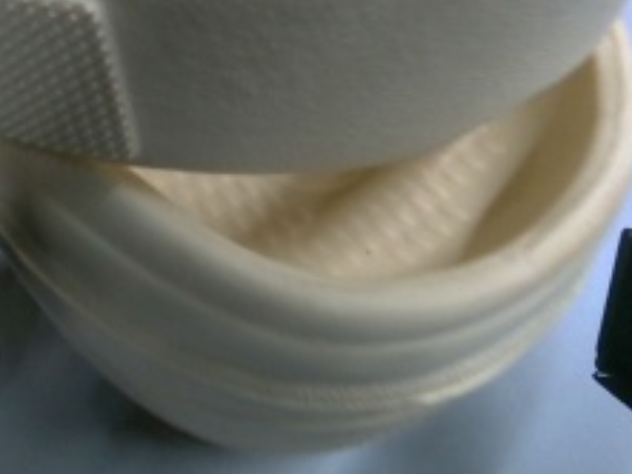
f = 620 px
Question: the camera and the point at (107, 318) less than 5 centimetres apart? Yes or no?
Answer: no

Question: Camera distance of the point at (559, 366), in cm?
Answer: 13.1 centimetres

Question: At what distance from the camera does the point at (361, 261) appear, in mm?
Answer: 93 millimetres

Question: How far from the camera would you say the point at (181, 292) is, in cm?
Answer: 7.0 centimetres

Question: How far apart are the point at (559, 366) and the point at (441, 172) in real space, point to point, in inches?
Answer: 2.2 inches

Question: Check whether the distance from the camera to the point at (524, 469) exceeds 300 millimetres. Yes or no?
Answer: no

